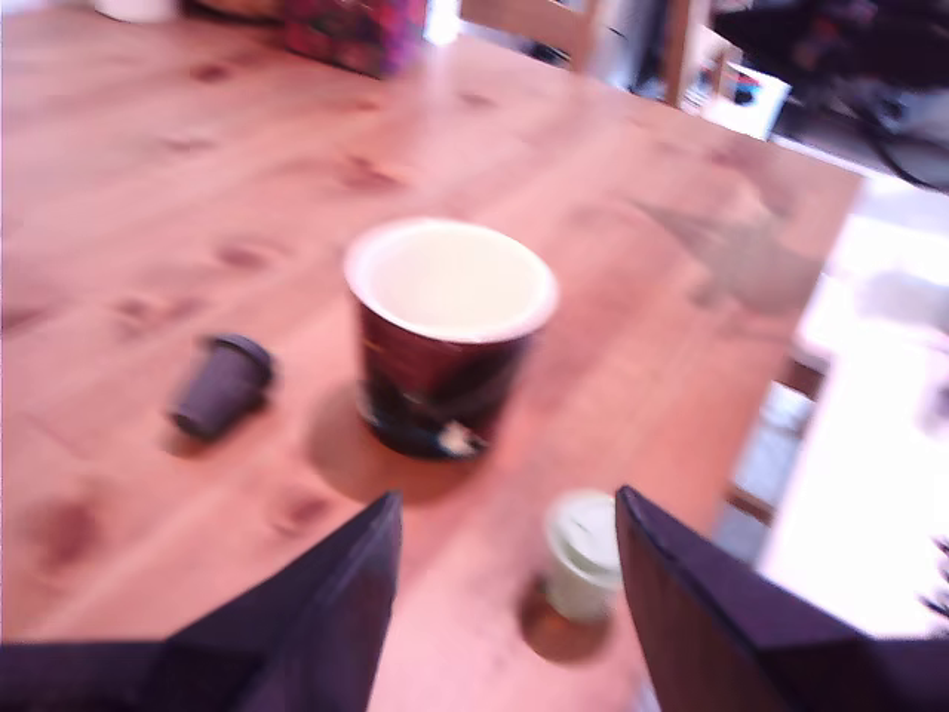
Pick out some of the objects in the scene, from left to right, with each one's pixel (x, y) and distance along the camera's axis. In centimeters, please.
black bottle stopper: [236, 373], 28.5 cm
red patterned box: [371, 37], 61.0 cm
brown paper cup: [450, 312], 32.1 cm
white cup: [583, 580], 22.4 cm
wooden chair: [691, 45], 73.9 cm

